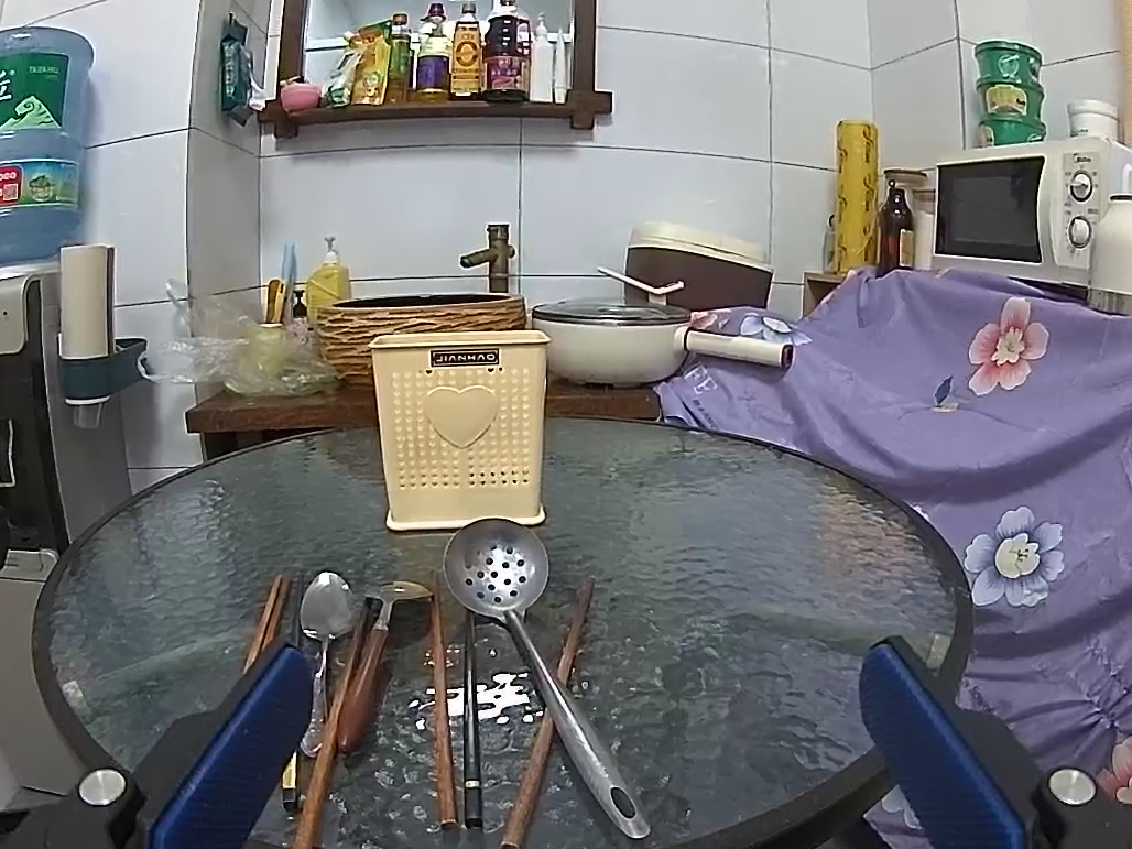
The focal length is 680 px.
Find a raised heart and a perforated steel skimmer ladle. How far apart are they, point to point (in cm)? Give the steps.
Raised heart: pixel (460, 431), depth ≈ 54.8 cm
Perforated steel skimmer ladle: pixel (497, 568), depth ≈ 43.6 cm
Offset in the image plane ≈ 10.2 cm
Depth offset = 54.8 - 43.6 = 11.2 cm
Total distance = √(offset in the image plane² + depth offset²) = √(10.2² + 11.2²) = 15.1 cm
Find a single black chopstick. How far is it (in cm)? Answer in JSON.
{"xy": [471, 725], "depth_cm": 31.5}
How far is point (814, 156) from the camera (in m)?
1.527
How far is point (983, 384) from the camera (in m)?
0.912
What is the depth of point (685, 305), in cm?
132.5
